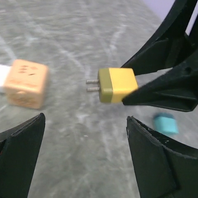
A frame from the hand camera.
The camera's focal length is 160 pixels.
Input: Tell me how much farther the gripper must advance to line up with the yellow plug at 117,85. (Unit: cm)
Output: 5.3cm
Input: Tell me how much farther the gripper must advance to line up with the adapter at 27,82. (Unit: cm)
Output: 9.1cm
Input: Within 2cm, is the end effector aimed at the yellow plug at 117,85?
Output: No
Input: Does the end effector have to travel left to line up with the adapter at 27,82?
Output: Yes
